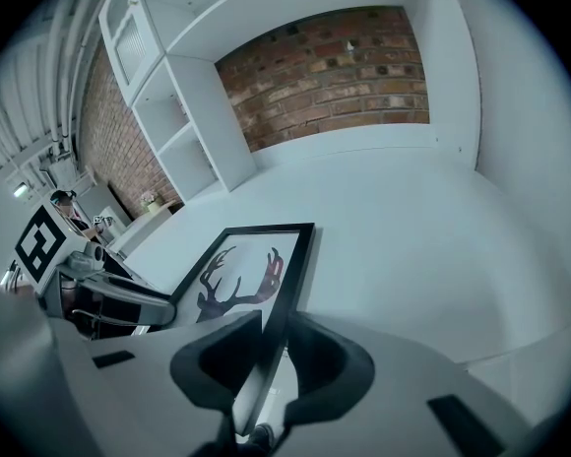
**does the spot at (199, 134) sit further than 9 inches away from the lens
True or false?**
True

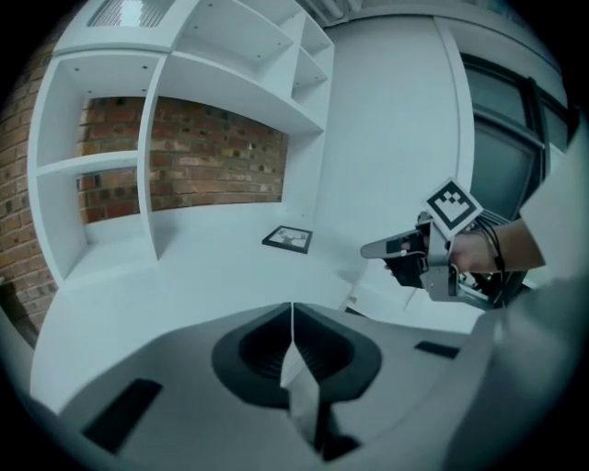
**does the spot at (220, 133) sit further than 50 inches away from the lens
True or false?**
False

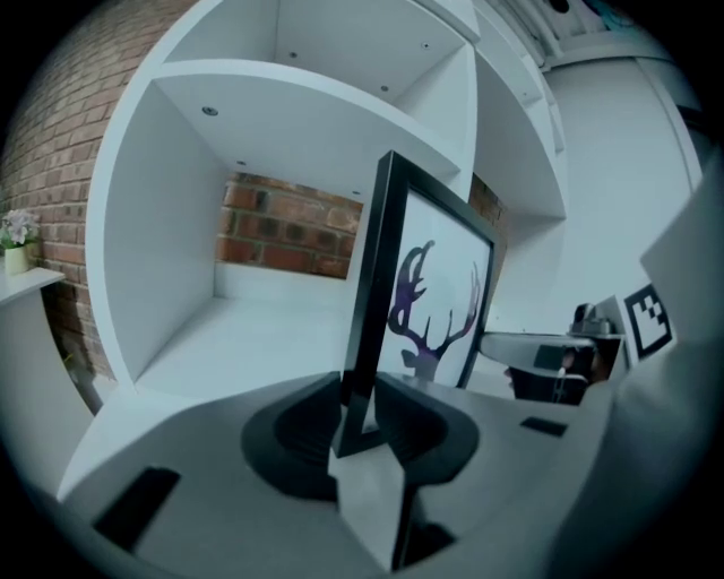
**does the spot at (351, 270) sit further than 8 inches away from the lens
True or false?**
True

